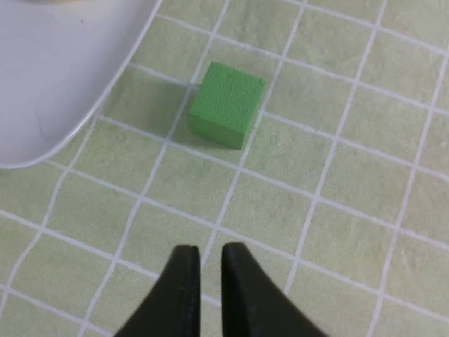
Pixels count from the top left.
* **the cube at pixel x=228, y=98 width across:** 4cm.
